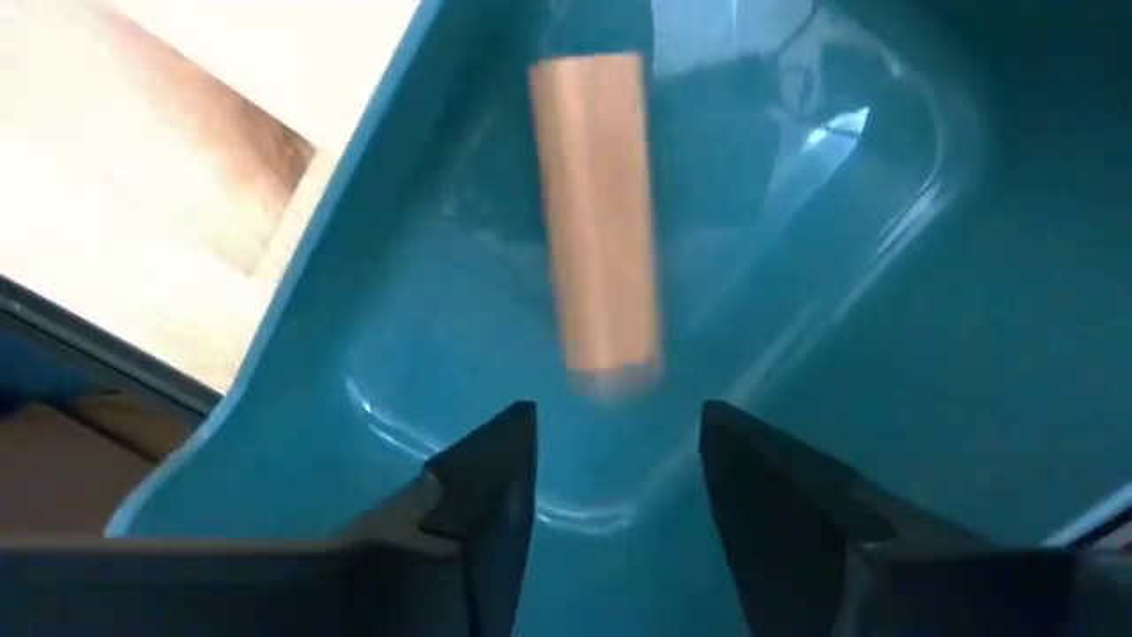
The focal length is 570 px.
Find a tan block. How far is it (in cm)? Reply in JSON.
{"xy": [598, 211], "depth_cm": 13.5}
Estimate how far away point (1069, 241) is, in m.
0.123
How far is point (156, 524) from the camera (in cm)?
11.6
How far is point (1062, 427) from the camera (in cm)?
11.0
